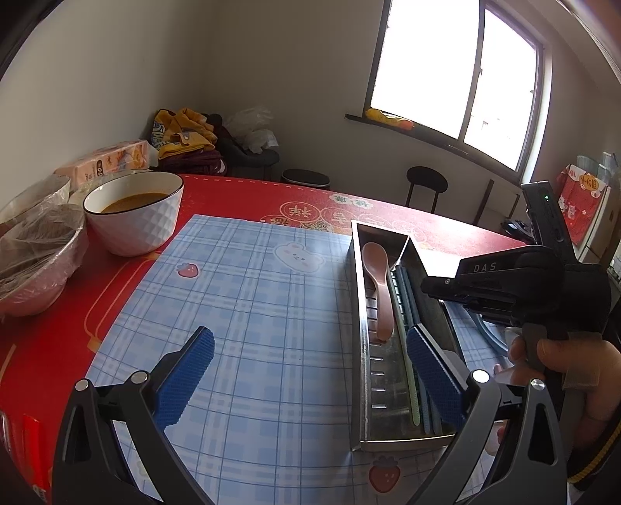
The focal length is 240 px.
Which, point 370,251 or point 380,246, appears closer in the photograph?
point 370,251

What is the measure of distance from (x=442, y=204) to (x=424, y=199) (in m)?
0.173

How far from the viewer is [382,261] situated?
0.304 meters

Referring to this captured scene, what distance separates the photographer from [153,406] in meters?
0.055

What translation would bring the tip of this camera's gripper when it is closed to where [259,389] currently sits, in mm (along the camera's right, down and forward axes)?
(-36, 63, 27)

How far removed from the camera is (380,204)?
53.9 centimetres

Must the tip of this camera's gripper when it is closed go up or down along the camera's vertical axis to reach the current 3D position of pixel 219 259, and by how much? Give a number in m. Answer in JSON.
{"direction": "up", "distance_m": 0.033}

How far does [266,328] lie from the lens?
207 millimetres

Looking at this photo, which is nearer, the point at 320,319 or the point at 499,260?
the point at 499,260

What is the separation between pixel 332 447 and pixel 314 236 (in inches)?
11.07

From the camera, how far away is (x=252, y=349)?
0.186 meters

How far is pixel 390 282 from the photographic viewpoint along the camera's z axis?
11.06 inches

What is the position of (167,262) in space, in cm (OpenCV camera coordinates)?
(-16.8, 0.5, 25.1)

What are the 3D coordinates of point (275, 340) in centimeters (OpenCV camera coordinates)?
(-2.9, 7.1, 19.8)

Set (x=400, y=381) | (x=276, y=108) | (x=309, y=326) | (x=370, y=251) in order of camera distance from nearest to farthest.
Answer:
(x=400, y=381), (x=309, y=326), (x=370, y=251), (x=276, y=108)

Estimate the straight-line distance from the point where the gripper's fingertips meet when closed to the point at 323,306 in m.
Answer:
0.114

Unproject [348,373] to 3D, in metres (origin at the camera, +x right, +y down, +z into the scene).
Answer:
(0.033, 0.096, 0.181)

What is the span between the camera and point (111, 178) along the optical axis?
36.0 centimetres

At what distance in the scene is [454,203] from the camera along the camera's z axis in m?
1.290

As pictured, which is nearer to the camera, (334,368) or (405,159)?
(334,368)

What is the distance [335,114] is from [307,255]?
1.022 metres

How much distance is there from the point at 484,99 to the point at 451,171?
654mm

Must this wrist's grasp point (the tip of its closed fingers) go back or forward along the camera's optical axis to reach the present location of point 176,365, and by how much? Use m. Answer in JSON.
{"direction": "back", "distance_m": 0.058}

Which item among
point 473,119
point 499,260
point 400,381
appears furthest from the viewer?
point 473,119

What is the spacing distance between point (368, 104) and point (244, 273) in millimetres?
1180

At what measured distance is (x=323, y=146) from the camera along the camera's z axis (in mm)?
1123

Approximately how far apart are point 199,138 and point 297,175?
52.3cm
